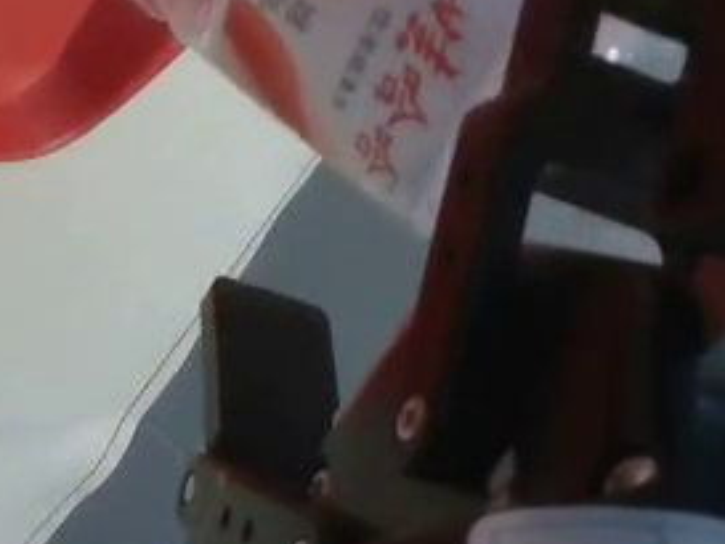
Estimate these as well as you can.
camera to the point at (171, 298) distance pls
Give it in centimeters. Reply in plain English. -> Maybe 68.5 cm.
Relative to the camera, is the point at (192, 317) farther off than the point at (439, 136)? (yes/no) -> Yes.
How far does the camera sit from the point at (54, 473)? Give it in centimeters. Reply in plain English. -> Somewhere near 72.1 cm.
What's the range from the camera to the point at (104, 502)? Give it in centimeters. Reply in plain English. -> The camera is 136.7 cm from the point at (104, 502).
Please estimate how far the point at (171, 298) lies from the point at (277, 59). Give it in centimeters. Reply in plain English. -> I get 42.2 cm.
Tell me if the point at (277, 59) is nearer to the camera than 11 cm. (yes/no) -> No.
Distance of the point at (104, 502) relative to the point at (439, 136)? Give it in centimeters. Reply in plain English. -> My estimate is 115.6 cm.
